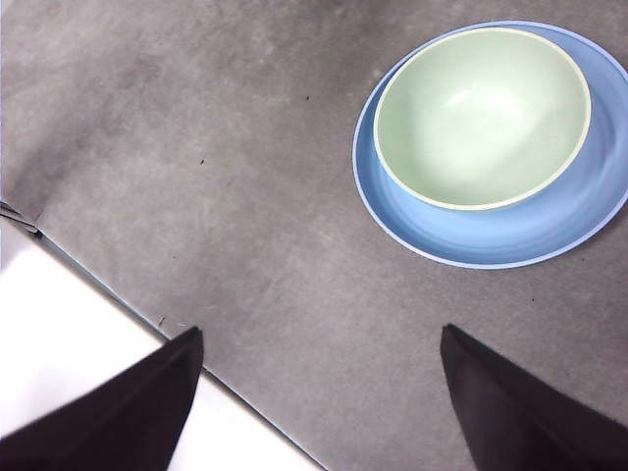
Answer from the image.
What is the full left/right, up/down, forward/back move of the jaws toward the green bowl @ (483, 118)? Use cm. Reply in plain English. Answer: To get to the green bowl @ (483, 118): 12.9 cm to the right, 3.0 cm up and 26.0 cm forward.
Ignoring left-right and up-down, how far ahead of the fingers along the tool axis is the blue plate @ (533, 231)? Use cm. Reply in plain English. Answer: That'd be 19.2 cm.
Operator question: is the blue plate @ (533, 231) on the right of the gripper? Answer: Yes
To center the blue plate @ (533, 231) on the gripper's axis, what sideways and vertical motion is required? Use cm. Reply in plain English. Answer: The in-plane displacement from the gripper axis to the blue plate @ (533, 231) amounts to 15.1 cm to the right and 4.1 cm down.
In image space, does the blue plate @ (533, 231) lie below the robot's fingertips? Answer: No.
